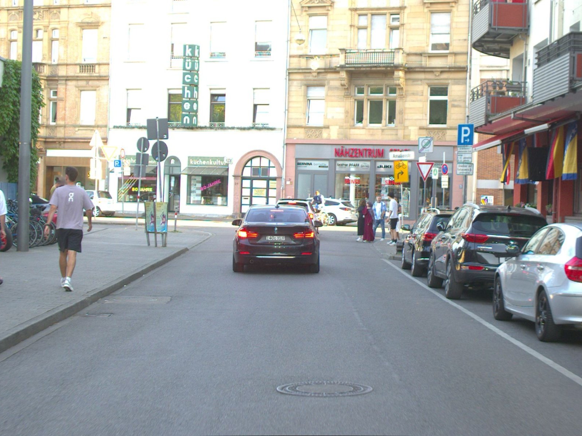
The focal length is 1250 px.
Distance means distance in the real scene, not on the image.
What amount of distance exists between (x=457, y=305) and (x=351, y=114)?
50.3m

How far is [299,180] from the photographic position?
71254 millimetres

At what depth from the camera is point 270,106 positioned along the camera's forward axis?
74.8 m

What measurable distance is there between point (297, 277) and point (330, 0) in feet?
155

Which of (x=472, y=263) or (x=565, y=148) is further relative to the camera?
(x=565, y=148)

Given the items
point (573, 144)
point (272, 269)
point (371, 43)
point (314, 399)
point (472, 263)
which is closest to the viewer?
point (314, 399)

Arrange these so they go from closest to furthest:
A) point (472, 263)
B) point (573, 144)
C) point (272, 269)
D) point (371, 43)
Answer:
1. point (472, 263)
2. point (272, 269)
3. point (573, 144)
4. point (371, 43)

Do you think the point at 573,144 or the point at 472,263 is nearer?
the point at 472,263

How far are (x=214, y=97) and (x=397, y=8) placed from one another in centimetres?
1226

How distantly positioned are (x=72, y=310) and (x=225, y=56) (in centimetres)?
5800

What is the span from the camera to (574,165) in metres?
33.7

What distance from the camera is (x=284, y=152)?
71672 mm

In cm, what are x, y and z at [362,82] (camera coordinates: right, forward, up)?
(398, 6961, 753)

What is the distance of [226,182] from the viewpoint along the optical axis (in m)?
73.1

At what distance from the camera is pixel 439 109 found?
6824 centimetres

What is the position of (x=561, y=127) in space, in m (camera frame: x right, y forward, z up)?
(6.79, 31.26, 2.25)

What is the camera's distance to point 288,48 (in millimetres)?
71510

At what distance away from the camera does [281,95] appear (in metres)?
71.9

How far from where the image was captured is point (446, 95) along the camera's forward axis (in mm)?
73730

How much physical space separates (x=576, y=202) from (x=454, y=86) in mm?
34397

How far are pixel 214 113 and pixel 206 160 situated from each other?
279cm

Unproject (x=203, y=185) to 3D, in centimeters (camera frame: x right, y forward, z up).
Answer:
(-521, 7413, 190)

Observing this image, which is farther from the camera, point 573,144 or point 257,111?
point 257,111
